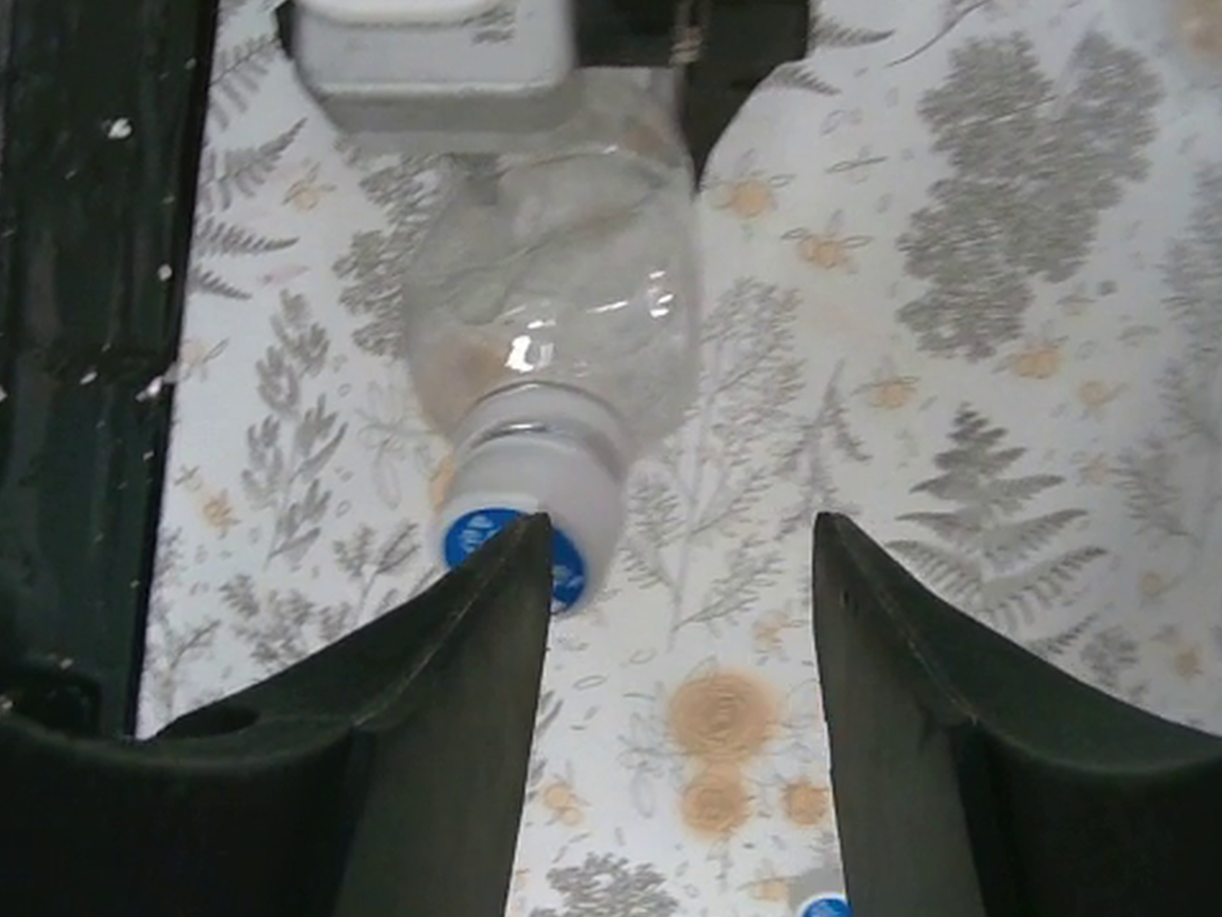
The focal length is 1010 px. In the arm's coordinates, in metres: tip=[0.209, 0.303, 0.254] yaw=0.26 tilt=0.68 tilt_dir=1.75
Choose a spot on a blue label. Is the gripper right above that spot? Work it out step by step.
Blue label: pixel (572, 575)
Where the gripper would land: (666, 449)
Error right in the image: about -0.017 m
Error up in the image: about -0.010 m
Image right, in the arm's axes = (cos(yaw), sin(yaw)) = (cos(0.26), sin(0.26)) = (0.966, 0.257)
Image up, in the arm's axes = (-sin(yaw), cos(yaw)) = (-0.257, 0.966)
Move = error right * image right + error up * image up = -0.017 * (0.966, 0.257) + (-0.010) * (-0.257, 0.966) = (-0.014, -0.014) m
New position = tip + move = (0.209, 0.303) + (-0.014, -0.014) = (0.195, 0.289) m
Length of the move = sqrt((-0.014)^2 + (-0.014)^2) = 0.01980 m
Lined up (within 0.02 m)? 0.01980 < 0.02, so yes
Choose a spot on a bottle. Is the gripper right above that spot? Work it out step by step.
Bottle: pixel (554, 275)
Where the gripper would land: (666, 449)
Error right in the image: about -0.022 m
Error up in the image: about 0.036 m
Image right, in the arm's axes = (cos(yaw), sin(yaw)) = (cos(0.26), sin(0.26)) = (0.966, 0.257)
Image up, in the arm's axes = (-sin(yaw), cos(yaw)) = (-0.257, 0.966)
Move = error right * image right + error up * image up = -0.022 * (0.966, 0.257) + 0.036 * (-0.257, 0.966) = (-0.031, 0.029) m
New position = tip + move = (0.209, 0.303) + (-0.031, 0.029) = (0.178, 0.332) m
Length of the move = sqrt((-0.031)^2 + 0.029^2) = 0.042 m
Lined up (within 0.02 m)? 0.042 >= 0.02, so no
